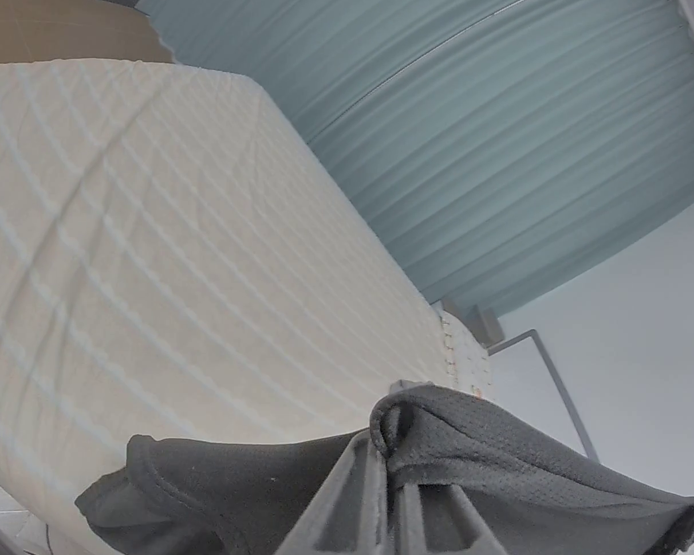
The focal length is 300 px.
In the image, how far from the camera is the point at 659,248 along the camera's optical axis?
4.123 ft

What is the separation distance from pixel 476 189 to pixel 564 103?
2.412ft

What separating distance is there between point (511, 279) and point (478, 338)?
18.05 inches

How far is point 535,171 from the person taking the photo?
146.1cm

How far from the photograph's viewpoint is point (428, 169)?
5.236 feet

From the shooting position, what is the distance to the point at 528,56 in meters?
1.182

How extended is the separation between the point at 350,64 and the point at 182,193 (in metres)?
1.327

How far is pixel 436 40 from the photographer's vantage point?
126.3 cm

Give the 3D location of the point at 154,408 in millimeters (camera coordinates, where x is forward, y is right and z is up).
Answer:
(340, -257, -168)

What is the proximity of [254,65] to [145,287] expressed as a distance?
5.422 ft

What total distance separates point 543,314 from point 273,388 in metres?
1.796

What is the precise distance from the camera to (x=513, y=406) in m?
1.298

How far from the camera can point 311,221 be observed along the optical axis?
0.996 m

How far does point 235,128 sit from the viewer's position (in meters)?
0.880

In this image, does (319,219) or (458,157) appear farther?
(458,157)

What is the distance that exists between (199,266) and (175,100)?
516mm

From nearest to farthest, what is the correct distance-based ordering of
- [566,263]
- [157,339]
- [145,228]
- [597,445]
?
[157,339] → [145,228] → [597,445] → [566,263]

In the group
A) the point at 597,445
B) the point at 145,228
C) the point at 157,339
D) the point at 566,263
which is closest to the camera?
the point at 157,339

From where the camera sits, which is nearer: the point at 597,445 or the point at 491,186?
the point at 597,445

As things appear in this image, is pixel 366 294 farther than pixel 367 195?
No

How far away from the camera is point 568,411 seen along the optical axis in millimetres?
1055

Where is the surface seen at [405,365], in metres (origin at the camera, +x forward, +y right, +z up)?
(0.992, 0.197, -0.305)

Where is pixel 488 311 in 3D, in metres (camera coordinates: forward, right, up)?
(1.959, 1.005, -0.246)
